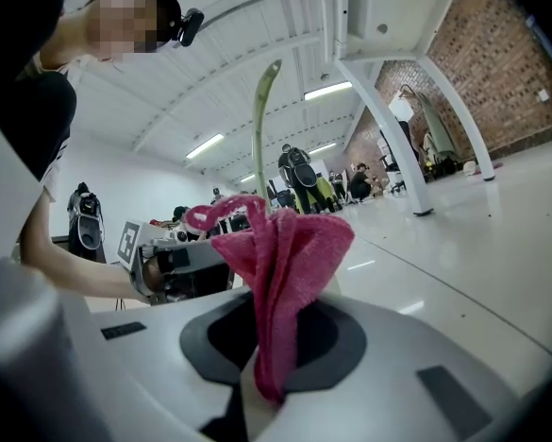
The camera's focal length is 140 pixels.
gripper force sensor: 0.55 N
<question>please estimate depth for the spot at [379, 248]</question>
<answer>0.28 m</answer>
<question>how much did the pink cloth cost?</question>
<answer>can't tell from the photo</answer>
<question>checking depth order, the spot at [155, 256] or the spot at [348, 93] nearer the camera?</question>
<answer>the spot at [155, 256]</answer>
<question>Estimate the camera's range to the spot at [285, 255].</question>
<answer>0.07 m</answer>
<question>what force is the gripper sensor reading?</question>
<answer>the gripper force sensor reads 0.55 N.</answer>
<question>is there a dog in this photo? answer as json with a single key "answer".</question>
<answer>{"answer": "no"}</answer>
<question>Give me the depth of the spot at [292, 203].</question>
<answer>4.77 m</answer>
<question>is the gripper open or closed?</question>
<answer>it looks closed, pinching the pink fabric.</answer>
